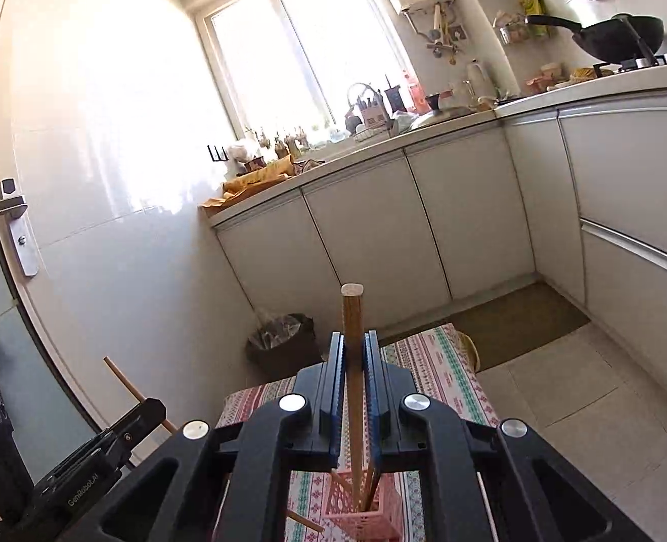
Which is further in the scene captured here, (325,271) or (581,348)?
(325,271)

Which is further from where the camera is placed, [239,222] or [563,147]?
[239,222]

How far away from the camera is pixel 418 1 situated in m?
1.113

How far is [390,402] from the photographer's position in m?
0.080

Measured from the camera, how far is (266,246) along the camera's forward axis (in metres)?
1.220

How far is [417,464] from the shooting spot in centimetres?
6.2

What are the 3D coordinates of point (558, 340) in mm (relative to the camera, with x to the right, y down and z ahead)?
(764, 244, 844)

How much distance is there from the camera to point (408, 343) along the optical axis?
0.708 m

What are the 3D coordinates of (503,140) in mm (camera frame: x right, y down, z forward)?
(640, -498, 979)

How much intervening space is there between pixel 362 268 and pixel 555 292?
82.9cm

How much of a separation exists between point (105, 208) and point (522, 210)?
1436 millimetres

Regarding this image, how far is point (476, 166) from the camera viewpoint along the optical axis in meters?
1.031

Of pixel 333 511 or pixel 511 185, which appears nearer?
pixel 333 511

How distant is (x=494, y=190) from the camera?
1053mm

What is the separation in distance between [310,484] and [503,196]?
1.138 m

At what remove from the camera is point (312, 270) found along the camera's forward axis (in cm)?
123.6

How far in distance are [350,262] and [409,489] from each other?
912 mm

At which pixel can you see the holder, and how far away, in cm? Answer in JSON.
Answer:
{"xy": [361, 517], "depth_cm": 27.6}
